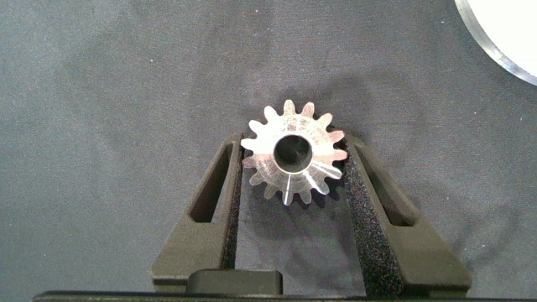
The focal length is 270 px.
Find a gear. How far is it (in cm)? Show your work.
Pixel: (294, 158)
Opposite edges: (289, 100), (297, 192)
Size in pixels = √((297 - 289)² + (192 - 100)²) = 92 px
Physical size ≈ 3.7 cm
Depth = focal length · physical size / size in pixels = 270 · 3.7 / 92 = 10.9 cm
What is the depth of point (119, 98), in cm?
13.4
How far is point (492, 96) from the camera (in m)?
0.125
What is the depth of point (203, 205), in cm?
8.5
